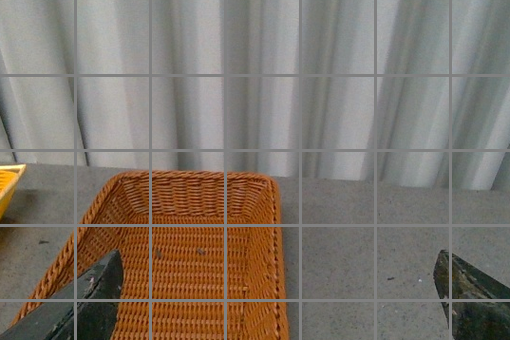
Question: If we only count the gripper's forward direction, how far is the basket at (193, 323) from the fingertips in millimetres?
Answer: 192

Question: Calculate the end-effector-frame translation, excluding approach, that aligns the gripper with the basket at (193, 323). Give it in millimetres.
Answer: 58 left and 268 down

